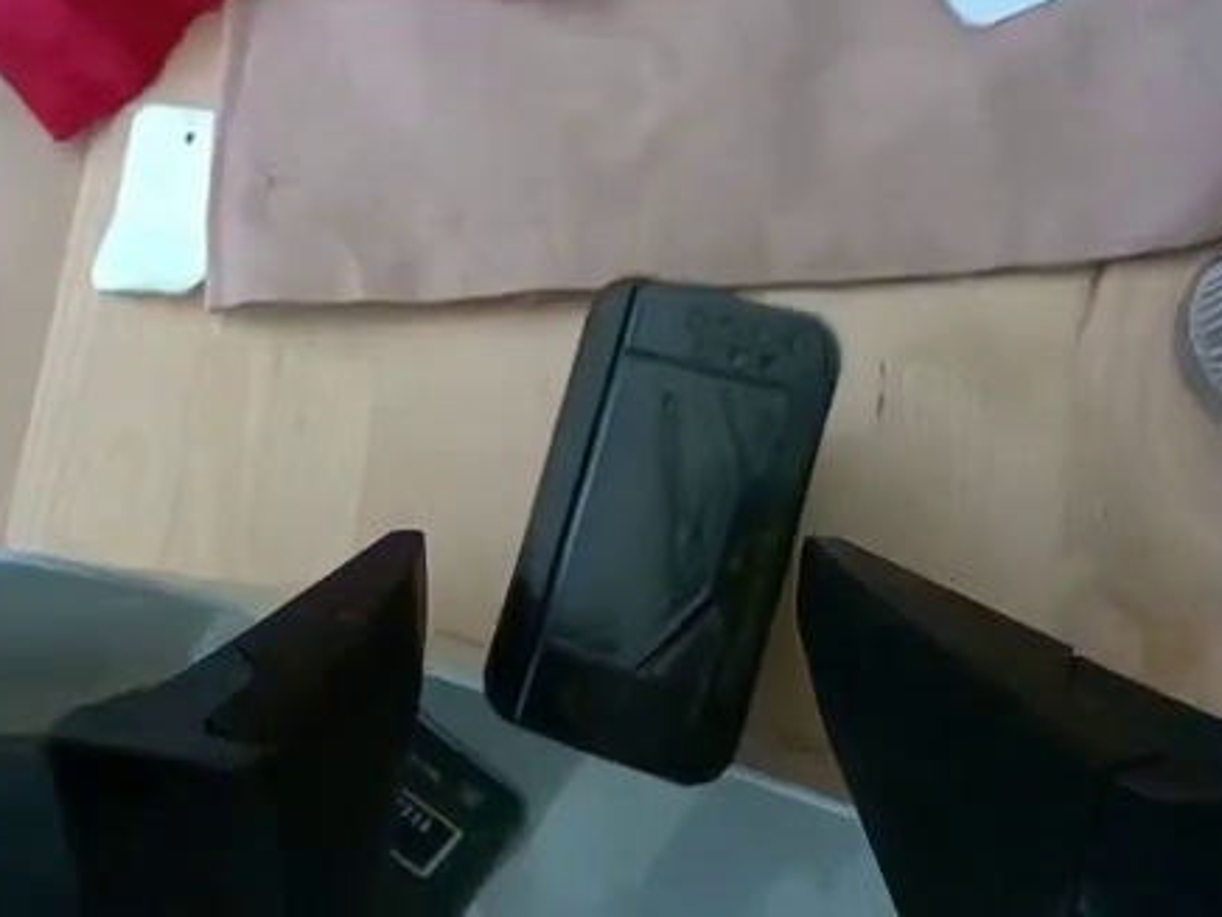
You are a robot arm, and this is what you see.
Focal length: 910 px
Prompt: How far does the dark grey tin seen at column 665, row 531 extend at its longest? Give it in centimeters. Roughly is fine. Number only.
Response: 6

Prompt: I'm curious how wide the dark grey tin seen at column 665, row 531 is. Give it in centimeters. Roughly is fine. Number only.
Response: 3

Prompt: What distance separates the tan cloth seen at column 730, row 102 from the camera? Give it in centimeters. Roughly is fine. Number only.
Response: 19

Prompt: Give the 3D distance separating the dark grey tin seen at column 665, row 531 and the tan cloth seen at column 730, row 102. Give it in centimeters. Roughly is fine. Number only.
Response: 12

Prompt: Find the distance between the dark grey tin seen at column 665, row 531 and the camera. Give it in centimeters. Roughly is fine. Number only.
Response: 11

